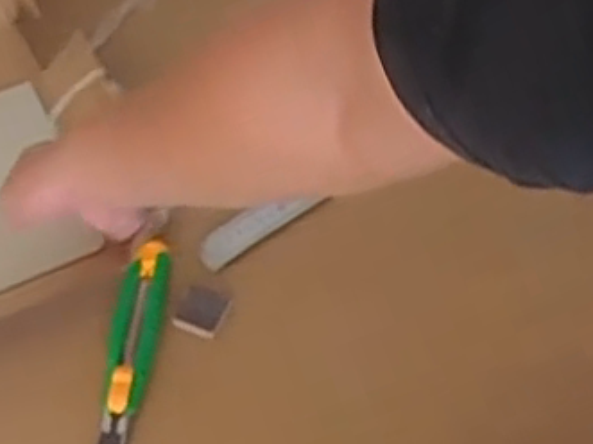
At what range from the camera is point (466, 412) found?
702 mm

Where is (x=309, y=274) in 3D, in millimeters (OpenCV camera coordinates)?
(9, 39, 748)

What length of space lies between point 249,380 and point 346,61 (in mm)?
311

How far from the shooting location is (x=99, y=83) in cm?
83.8

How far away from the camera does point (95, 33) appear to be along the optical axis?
925 millimetres

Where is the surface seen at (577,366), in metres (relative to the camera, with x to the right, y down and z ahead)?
(0.194, 0.100, 0.711)

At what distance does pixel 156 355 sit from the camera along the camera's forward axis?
2.430ft

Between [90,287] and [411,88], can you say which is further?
[90,287]

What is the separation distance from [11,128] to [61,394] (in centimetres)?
24.8

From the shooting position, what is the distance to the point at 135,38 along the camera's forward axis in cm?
92.9

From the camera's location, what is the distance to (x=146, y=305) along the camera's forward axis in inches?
29.95

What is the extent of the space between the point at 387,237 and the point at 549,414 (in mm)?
166

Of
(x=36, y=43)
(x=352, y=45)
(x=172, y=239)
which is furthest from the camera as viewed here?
(x=36, y=43)

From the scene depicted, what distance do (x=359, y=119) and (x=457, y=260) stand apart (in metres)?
0.298

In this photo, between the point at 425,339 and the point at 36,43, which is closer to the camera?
the point at 425,339

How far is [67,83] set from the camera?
2.909ft

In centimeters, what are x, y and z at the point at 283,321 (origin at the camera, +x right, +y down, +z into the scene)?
(-0.9, 7.2, 73.2)

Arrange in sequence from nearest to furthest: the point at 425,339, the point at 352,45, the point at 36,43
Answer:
the point at 352,45, the point at 425,339, the point at 36,43

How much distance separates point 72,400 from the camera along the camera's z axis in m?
0.717

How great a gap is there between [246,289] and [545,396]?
0.229 meters

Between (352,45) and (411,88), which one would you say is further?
(352,45)

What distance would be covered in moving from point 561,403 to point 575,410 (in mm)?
10

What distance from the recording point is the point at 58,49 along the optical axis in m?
0.931
